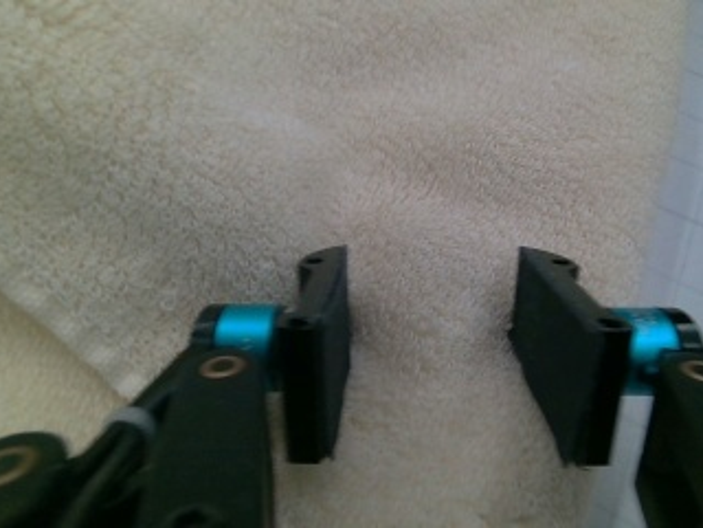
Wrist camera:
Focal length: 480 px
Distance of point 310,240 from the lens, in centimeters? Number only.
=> 13
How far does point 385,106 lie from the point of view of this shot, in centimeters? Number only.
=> 15
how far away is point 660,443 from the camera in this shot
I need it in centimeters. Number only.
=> 7
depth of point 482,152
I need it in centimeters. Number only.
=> 14
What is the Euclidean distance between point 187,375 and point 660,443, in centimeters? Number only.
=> 7
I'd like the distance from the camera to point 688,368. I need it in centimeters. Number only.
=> 7
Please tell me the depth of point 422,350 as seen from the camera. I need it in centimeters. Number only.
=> 11
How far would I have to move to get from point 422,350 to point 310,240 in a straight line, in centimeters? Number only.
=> 4
